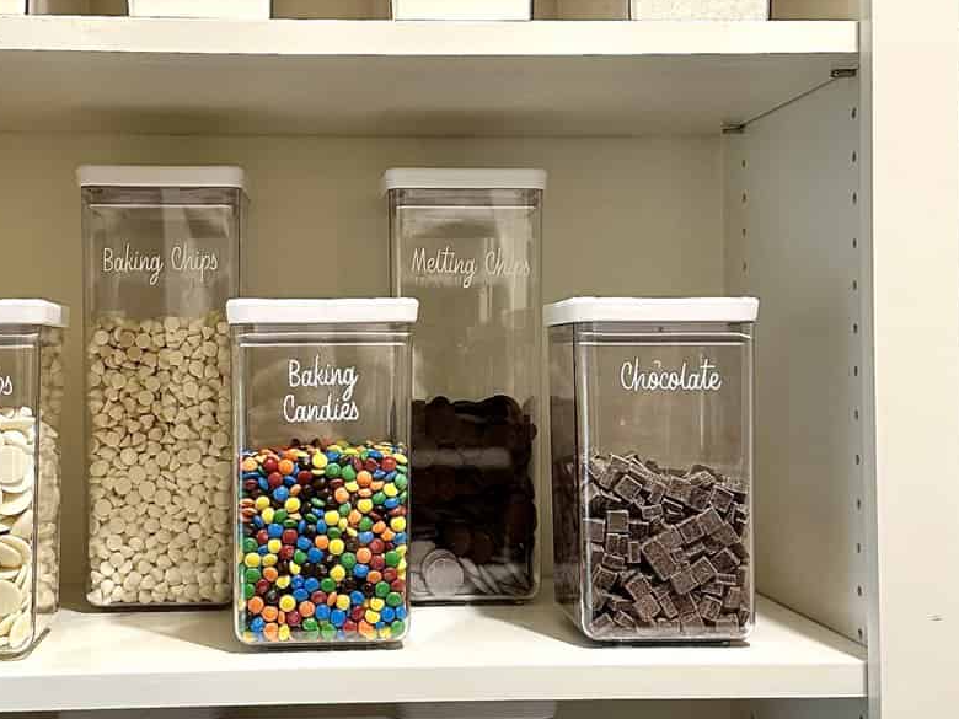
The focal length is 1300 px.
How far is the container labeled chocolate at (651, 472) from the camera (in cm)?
100.3
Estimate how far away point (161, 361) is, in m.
1.11
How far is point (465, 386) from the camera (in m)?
1.16
